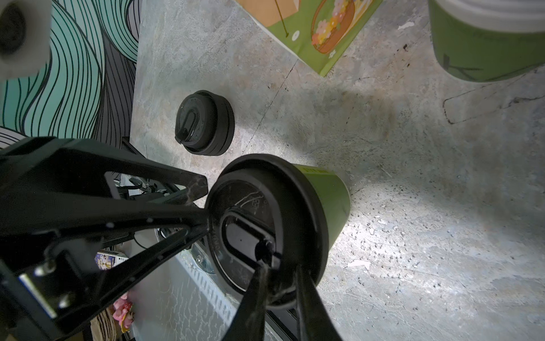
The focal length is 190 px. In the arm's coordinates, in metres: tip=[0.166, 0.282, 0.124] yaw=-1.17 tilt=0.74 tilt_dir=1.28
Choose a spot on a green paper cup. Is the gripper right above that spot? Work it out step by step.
Green paper cup: pixel (487, 34)
Spot straight below the gripper: (278, 277)
Offset right in the picture ≈ 0.077 m
Offset up in the picture ≈ 0.099 m
Picture right, in the arm's axes = (cos(yaw), sin(yaw)) = (cos(-1.17), sin(-1.17)) = (0.390, -0.921)
Picture up, in the arm's axes = (-sin(yaw), cos(yaw)) = (0.921, 0.390)
Move = offset right × picture right + offset up × picture up = 0.077 × (0.390, -0.921) + 0.099 × (0.921, 0.390) = (0.121, -0.032) m
Goal = tip + move = (0.166, 0.282) + (0.121, -0.032) = (0.287, 0.250) m
Distance to move = √(0.121² + (-0.032)²) = 0.125 m
Lined up (within 0.02 m)? 0.125 ≥ 0.02, so no
